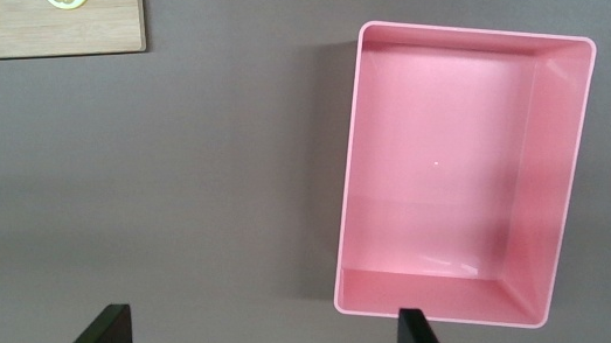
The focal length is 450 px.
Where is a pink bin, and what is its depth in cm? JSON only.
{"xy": [467, 120], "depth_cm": 57.1}
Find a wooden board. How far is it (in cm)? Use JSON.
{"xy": [29, 28], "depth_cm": 56.1}
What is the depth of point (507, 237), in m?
0.595
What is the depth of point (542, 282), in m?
0.512
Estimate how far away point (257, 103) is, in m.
0.575
